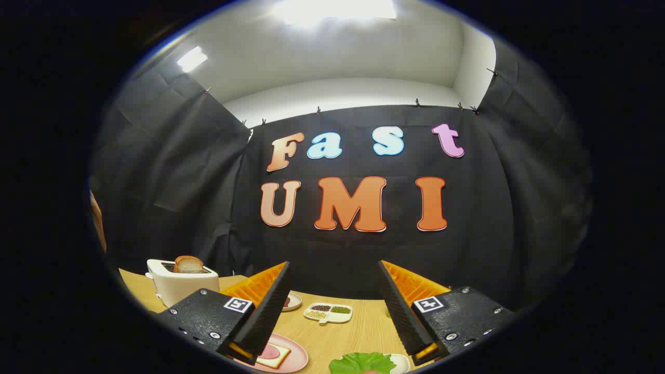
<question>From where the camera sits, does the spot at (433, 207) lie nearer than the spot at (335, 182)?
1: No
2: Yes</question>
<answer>2</answer>
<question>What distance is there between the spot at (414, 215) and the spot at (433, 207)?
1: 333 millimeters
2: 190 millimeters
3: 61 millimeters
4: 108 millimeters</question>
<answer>4</answer>
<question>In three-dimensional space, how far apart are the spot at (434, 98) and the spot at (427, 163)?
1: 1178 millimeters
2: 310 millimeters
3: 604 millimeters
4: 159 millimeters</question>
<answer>1</answer>
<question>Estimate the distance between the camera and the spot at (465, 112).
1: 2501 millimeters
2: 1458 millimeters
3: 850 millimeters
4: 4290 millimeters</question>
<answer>3</answer>
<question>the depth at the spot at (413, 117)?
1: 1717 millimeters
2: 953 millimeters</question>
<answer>2</answer>
